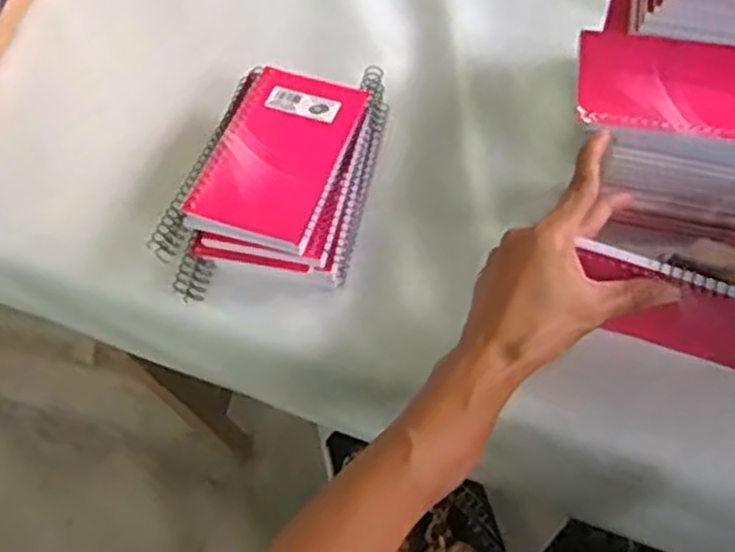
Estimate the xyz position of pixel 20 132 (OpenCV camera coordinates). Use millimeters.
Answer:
(-265, -109, 611)

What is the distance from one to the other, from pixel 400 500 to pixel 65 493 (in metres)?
1.120

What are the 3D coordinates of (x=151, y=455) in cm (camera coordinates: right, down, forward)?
(-37.6, 31.2, 138.7)

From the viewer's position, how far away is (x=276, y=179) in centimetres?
51.7

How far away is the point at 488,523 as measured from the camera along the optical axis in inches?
28.72

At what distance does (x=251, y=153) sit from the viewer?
1.722 feet

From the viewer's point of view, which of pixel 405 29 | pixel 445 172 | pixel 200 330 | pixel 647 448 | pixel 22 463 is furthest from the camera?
pixel 22 463

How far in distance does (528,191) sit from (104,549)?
107.9cm

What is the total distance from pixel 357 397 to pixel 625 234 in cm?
21.9

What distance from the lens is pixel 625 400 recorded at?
1.591 feet

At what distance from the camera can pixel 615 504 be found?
0.534 m

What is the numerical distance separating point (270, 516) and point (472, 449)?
3.352 feet

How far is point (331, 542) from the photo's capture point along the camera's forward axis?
0.385m

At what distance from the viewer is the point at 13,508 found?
52.16 inches

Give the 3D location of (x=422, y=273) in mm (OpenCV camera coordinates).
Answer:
(37, -2, 537)

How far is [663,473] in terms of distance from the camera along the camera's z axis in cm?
46.9

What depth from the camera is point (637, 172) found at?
0.513m

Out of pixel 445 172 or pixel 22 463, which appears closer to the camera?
pixel 445 172

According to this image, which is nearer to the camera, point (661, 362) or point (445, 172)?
point (661, 362)

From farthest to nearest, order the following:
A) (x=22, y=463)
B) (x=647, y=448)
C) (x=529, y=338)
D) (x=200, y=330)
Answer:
1. (x=22, y=463)
2. (x=200, y=330)
3. (x=647, y=448)
4. (x=529, y=338)

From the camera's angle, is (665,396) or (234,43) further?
(234,43)

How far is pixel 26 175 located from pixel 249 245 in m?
0.202

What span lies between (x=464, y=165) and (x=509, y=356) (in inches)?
8.15
